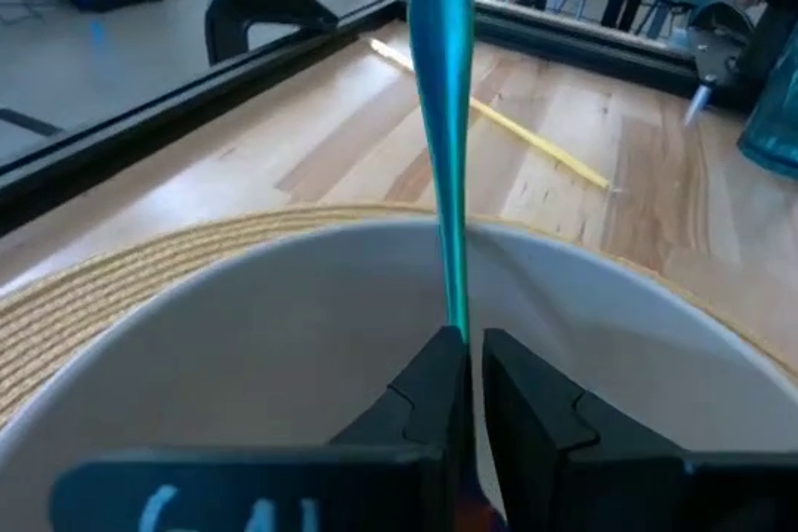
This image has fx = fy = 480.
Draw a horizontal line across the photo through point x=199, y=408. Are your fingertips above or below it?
above
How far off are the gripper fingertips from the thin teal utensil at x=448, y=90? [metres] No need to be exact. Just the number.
0.06
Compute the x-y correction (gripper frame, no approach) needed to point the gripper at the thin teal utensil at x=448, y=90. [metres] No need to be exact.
0.01 to the left and 0.06 up
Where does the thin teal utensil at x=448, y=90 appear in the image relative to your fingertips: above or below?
above
